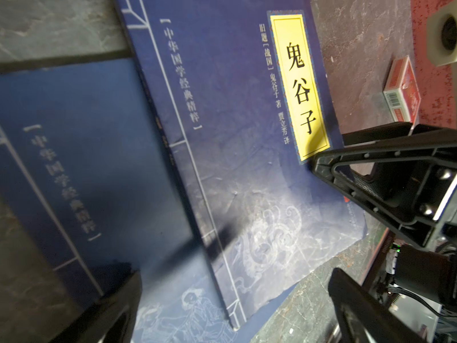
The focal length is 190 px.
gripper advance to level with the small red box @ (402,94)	0.224 meters
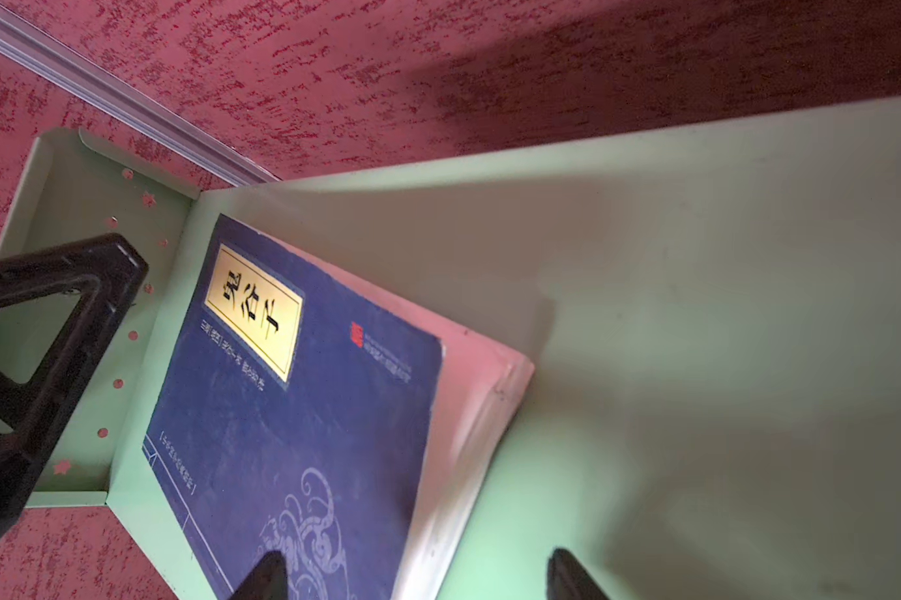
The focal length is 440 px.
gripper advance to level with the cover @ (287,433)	0.054 meters
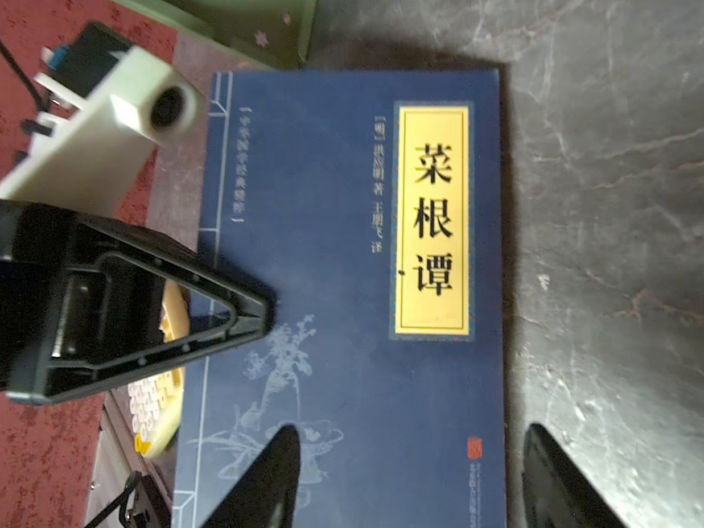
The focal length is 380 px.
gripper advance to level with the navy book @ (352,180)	0.096 meters
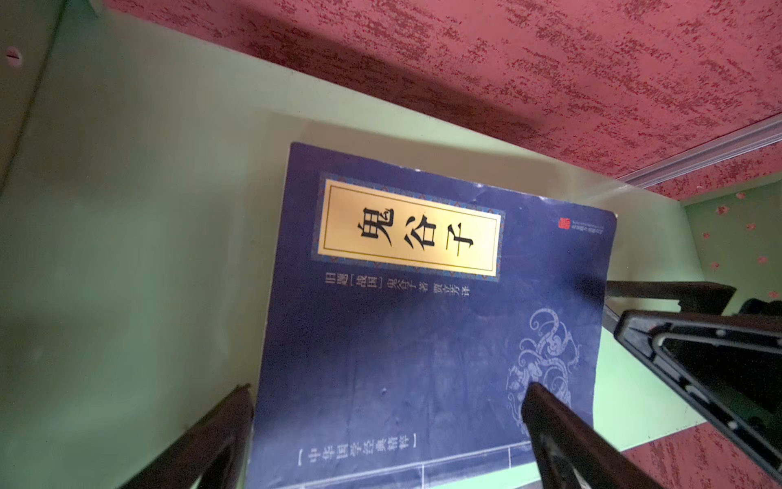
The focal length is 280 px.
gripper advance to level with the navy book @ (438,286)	0.043 meters
